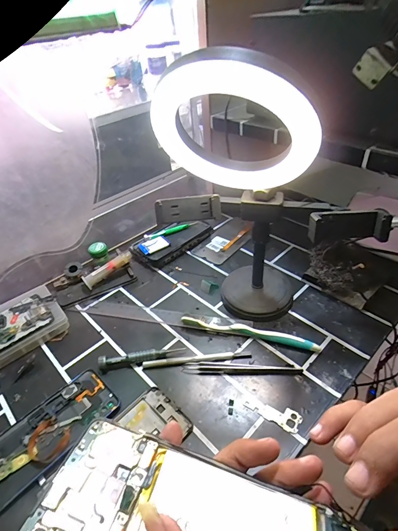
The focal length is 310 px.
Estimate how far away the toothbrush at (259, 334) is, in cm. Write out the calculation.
Edges: (180, 319), (319, 346)
Physical size across the view: about 19.4 cm
Size in pixels = sqrt((319 - 180)^2 + (346 - 319)^2) = 142 px
Depth = focal length * physical size / size in pixels = 310 * 19.4 / 142 = 42.4 cm
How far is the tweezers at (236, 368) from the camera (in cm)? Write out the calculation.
Edges: (183, 368), (302, 370)
Physical size across the view: about 15.0 cm
Size in pixels = sqrt((302 - 183)^2 + (370 - 368)^2) = 119 px
Depth = focal length * physical size / size in pixels = 310 * 15.0 / 119 = 39.1 cm
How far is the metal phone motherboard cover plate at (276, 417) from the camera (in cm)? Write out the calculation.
Edges: (244, 401), (298, 431)
Physical size across the view: about 6.9 cm
Size in pixels = sqrt((298 - 244)^2 + (431 - 401)^2) = 62 px
Depth = focal length * physical size / size in pixels = 310 * 6.9 / 62 = 34.5 cm
